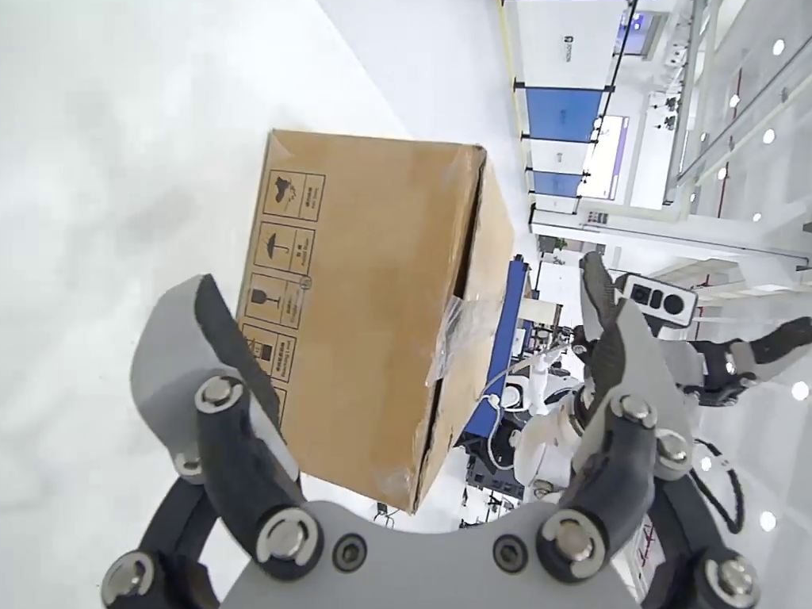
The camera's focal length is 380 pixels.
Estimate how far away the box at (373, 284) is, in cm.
26.0
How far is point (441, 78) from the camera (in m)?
2.23
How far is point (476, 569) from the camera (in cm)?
5.6
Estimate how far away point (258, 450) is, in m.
0.07
